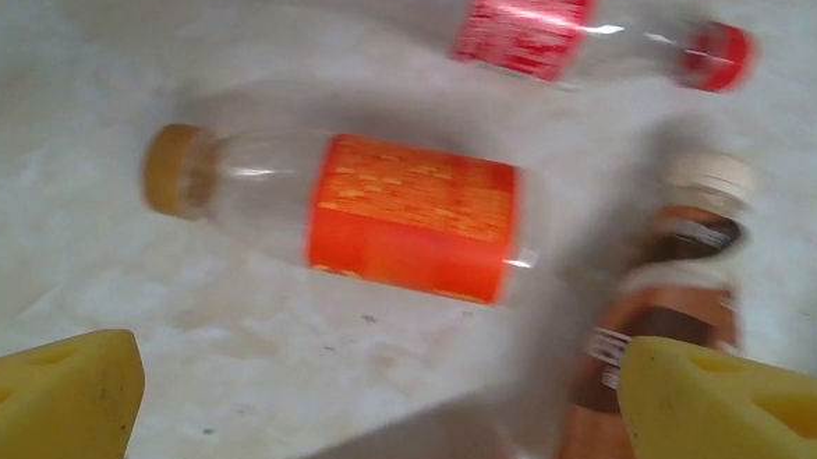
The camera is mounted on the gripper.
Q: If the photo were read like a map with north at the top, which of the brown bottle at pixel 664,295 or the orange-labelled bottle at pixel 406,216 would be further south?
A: The brown bottle
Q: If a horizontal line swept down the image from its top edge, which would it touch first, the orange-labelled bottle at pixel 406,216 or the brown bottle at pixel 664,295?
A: The orange-labelled bottle
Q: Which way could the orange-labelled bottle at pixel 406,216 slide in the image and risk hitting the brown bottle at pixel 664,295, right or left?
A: Right
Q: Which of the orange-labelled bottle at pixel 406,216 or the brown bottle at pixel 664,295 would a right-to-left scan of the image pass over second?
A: The orange-labelled bottle
